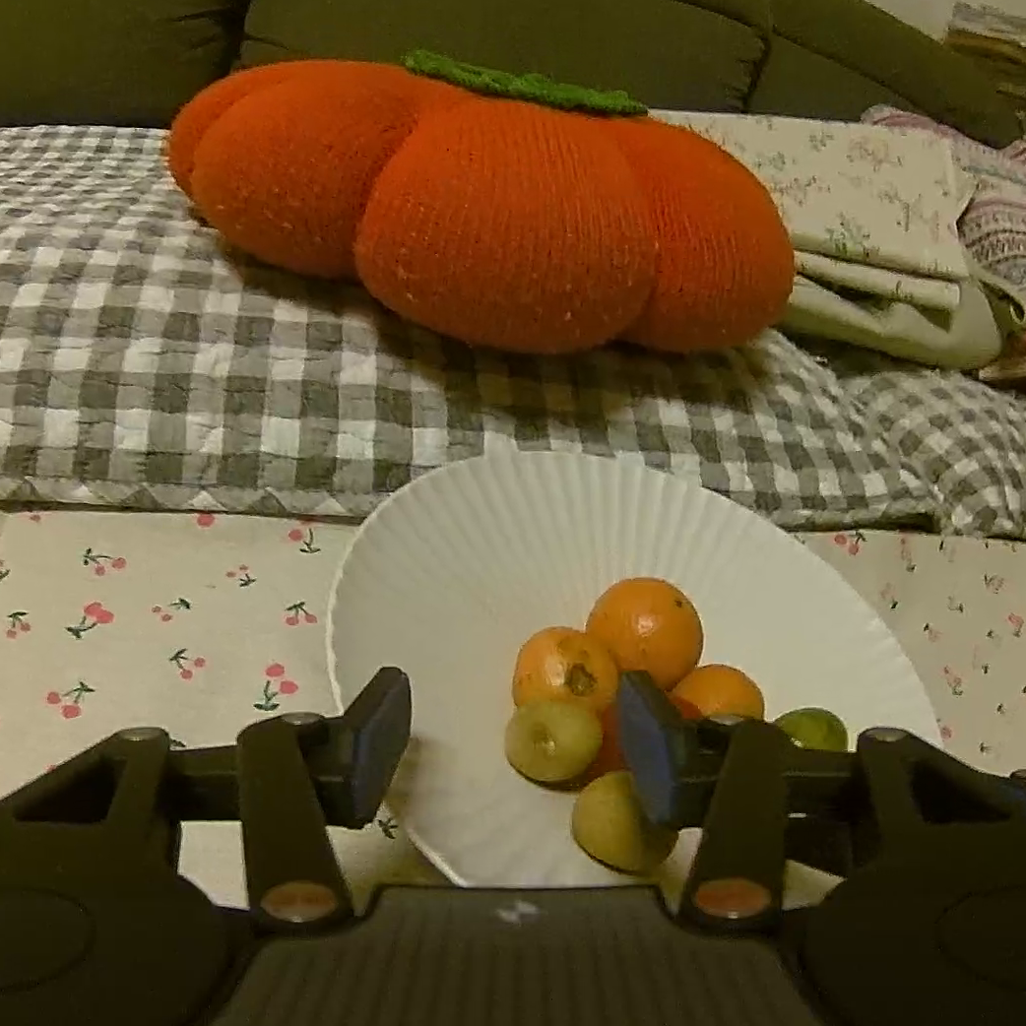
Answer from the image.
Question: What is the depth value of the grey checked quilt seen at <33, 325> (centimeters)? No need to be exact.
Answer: Around 26 cm.

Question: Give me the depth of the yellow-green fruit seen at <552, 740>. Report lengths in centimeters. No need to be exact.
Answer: Around 19 cm.

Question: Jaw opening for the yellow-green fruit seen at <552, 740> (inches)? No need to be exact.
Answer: Around 1 in.

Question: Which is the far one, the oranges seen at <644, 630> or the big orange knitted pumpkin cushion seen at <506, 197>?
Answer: The big orange knitted pumpkin cushion.

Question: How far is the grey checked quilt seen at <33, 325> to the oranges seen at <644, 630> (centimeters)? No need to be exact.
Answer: Around 27 cm.

